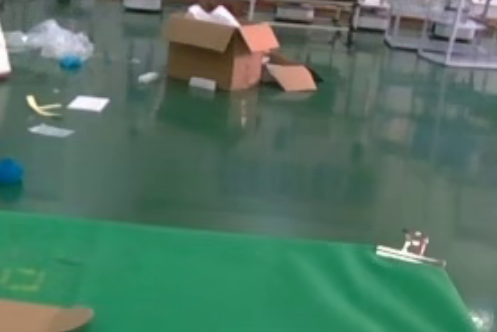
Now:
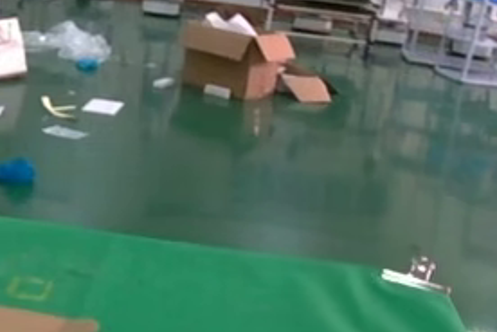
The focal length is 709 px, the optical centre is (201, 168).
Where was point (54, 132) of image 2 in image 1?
[41, 131]
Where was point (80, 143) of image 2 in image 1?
[67, 141]
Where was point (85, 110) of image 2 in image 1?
[71, 108]
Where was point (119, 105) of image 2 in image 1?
[105, 101]
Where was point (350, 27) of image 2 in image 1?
[332, 15]
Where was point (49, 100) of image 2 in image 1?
[34, 99]
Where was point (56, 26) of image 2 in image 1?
[38, 25]
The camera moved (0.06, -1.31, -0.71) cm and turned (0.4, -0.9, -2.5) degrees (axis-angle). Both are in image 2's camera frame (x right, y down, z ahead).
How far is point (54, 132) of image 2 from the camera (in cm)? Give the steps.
In image 1: (41, 131)
Lens distortion: small
Corrected for the turn = (41, 131) rotated by (-0.4, 0.9, 2.5) degrees = (54, 129)
Shift in y = 129 - 132 = -3 px, too small to triangulate
Depth by eye ≈ 338.4 cm
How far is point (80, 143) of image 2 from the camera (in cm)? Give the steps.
In image 1: (67, 141)
Lens distortion: small
Corrected for the turn = (67, 141) rotated by (-0.4, 0.9, 2.5) degrees = (80, 140)
Shift in y = 140 - 143 = -3 px, too small to triangulate
Depth by eye ≈ 330.2 cm
